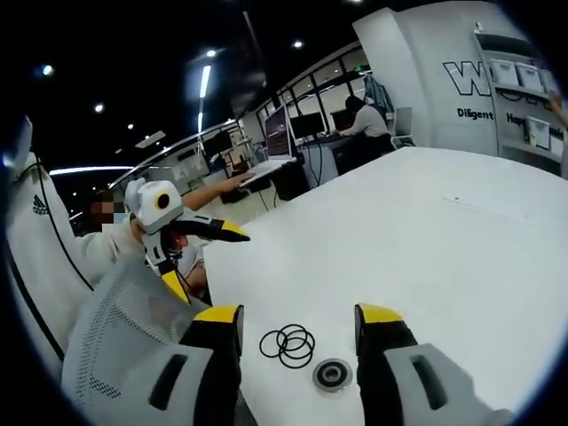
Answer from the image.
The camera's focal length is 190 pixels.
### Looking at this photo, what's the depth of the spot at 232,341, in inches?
About 2.8 inches from the camera.

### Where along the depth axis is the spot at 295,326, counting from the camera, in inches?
The depth is 9.3 inches.

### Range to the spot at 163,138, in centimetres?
Its depth is about 419.9 centimetres.

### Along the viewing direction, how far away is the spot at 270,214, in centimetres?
It's about 62.8 centimetres away.

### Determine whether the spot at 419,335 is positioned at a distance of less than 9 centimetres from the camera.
no

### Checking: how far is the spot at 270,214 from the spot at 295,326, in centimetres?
They're about 43.3 centimetres apart.

